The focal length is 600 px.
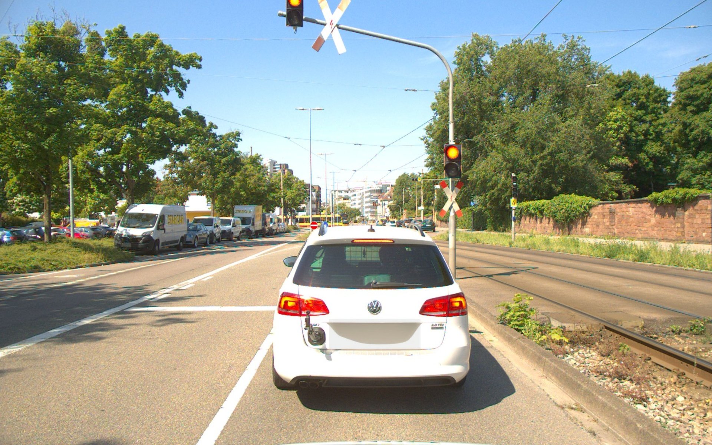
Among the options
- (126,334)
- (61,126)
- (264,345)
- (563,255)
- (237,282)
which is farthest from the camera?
(61,126)

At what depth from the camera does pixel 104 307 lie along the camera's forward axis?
10657mm

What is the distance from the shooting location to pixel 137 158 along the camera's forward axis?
35.3 metres

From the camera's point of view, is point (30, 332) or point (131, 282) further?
point (131, 282)

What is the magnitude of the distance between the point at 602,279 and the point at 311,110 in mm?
38423

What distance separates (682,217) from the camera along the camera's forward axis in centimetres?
2624

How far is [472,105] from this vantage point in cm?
5716

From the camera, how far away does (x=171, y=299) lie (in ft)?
37.9

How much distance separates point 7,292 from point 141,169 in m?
20.3

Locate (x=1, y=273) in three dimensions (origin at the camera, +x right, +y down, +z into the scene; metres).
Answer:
(-12.00, 1.72, 19.95)

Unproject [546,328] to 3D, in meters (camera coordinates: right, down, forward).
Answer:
(2.46, 1.39, 7.99)

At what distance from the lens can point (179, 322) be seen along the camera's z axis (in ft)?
29.6

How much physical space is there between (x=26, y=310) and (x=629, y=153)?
256 ft

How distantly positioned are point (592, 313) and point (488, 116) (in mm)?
49612

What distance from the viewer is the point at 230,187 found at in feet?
182

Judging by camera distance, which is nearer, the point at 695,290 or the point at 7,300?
the point at 695,290

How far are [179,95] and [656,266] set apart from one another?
2847 centimetres

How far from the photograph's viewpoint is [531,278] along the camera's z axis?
1374cm

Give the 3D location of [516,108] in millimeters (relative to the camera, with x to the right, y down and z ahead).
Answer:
(15580, -10666, 60549)

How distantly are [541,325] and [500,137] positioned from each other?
156 feet

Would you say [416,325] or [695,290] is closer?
[416,325]

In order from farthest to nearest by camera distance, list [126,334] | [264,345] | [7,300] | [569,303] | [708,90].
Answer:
[708,90] → [7,300] → [569,303] → [126,334] → [264,345]

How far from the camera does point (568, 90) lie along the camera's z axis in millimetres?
54905
